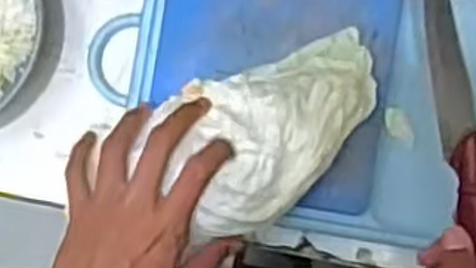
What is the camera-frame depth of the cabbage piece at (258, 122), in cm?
62.1
